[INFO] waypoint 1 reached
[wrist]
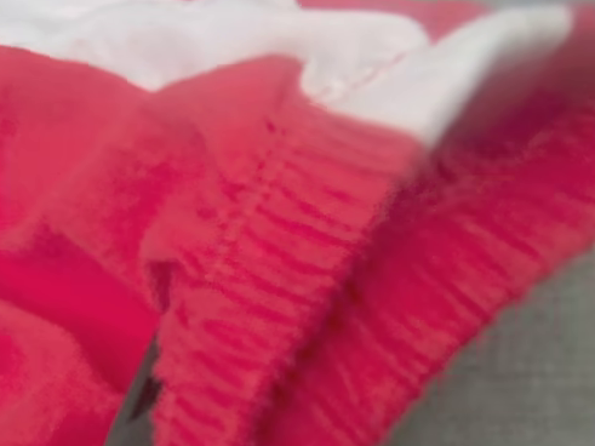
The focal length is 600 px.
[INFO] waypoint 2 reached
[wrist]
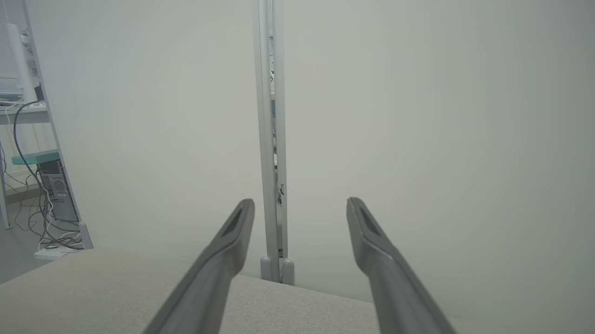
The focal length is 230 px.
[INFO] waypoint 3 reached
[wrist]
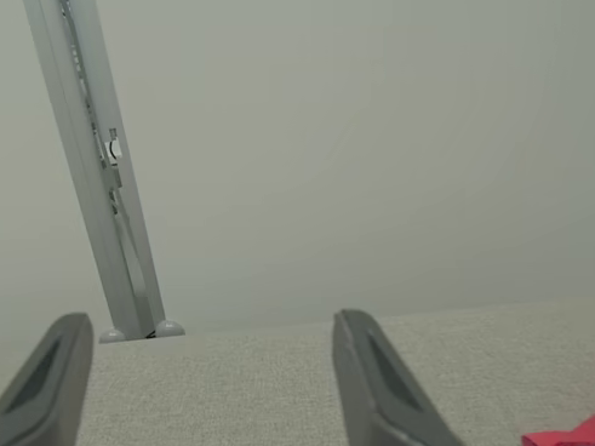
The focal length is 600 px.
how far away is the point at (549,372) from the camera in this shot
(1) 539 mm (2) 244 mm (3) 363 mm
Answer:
3
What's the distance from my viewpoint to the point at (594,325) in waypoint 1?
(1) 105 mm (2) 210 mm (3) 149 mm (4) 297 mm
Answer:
1
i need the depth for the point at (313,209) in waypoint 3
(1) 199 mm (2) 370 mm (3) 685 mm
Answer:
3
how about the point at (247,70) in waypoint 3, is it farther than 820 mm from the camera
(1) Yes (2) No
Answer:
2
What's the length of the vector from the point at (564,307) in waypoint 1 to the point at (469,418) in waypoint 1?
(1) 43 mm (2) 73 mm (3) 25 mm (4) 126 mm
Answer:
3
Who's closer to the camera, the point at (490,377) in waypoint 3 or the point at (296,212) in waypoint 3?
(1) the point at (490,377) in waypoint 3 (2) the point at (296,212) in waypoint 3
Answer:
1
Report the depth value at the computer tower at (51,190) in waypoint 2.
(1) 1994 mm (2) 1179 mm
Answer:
2
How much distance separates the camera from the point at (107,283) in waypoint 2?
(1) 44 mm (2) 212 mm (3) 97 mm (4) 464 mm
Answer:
4
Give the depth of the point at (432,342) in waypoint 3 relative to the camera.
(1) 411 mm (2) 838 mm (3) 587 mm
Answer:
1
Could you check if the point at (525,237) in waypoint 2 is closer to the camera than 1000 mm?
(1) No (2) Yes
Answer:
2
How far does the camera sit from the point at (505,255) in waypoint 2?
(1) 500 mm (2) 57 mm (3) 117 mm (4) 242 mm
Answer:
1
